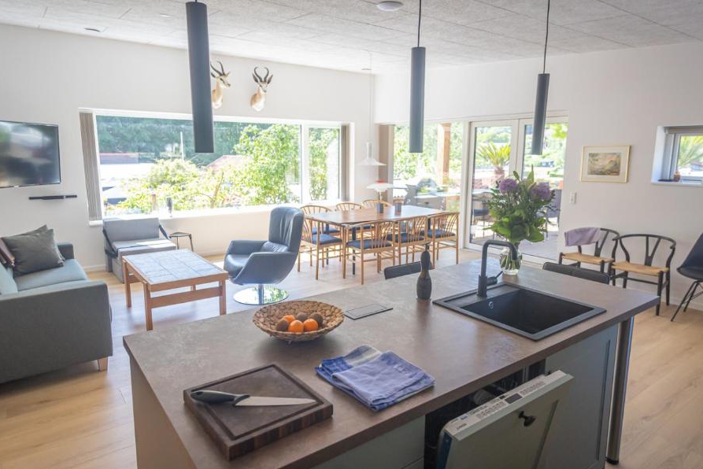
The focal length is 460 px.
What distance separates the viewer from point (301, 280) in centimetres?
551

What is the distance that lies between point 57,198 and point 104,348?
9.81 feet

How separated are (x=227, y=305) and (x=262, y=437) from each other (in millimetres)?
3578

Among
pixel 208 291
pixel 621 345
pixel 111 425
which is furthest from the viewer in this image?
pixel 208 291

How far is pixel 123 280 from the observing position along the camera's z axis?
495 centimetres

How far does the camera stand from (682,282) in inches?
186

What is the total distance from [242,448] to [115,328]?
341 cm

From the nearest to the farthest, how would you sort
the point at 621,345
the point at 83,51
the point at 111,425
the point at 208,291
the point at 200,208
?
the point at 621,345 → the point at 111,425 → the point at 208,291 → the point at 83,51 → the point at 200,208

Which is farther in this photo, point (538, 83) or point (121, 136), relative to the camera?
point (121, 136)

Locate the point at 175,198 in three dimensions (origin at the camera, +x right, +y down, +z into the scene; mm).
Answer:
(-2463, -504, 6431)

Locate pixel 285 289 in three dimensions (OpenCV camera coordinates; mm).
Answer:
(-736, 608, 5117)

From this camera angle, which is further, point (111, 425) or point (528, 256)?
point (528, 256)

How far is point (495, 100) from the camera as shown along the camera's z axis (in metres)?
6.19

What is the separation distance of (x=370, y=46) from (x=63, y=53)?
3.48 m

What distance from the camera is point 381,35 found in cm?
469

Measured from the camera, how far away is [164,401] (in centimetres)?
133

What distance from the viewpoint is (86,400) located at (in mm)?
2877

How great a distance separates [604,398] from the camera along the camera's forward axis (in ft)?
6.94

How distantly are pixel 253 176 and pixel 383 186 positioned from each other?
6.83 ft

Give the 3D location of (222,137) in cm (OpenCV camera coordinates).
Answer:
(-189, -143, 672)

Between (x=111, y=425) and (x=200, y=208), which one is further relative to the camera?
(x=200, y=208)

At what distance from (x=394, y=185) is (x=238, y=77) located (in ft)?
10.1

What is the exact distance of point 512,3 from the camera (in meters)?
3.52
